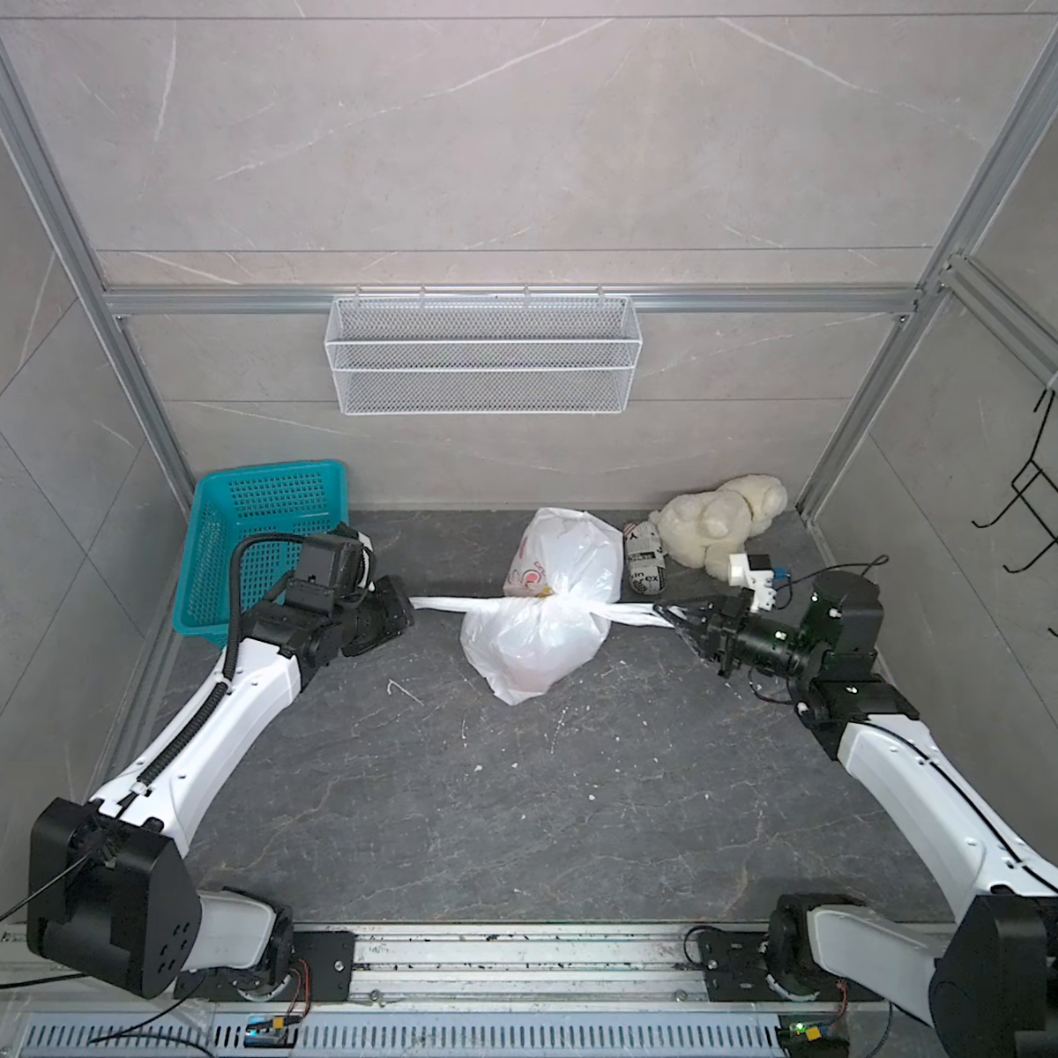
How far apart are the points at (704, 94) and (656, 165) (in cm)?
8.4
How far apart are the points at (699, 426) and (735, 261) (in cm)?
29.4
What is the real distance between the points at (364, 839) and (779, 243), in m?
0.990
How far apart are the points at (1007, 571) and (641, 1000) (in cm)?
67.6
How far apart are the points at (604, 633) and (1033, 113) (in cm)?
78.7
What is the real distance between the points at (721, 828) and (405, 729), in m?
0.454
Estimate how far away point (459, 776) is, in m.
0.905
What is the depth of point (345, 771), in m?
0.909
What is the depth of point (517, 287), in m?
0.921
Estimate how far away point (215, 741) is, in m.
0.482
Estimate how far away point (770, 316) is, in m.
0.968
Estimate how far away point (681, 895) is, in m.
0.806
